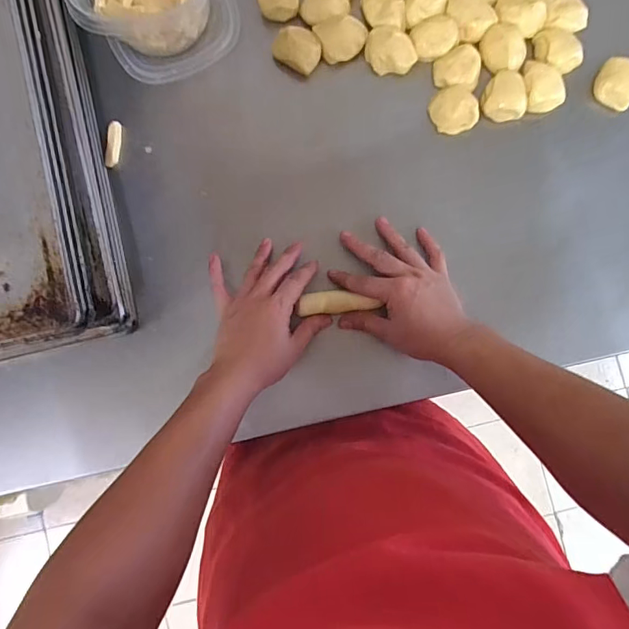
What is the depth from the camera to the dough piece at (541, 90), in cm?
51.4
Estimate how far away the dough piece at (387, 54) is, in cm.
52.6
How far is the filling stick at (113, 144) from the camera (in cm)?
53.0
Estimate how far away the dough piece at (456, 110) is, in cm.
51.2
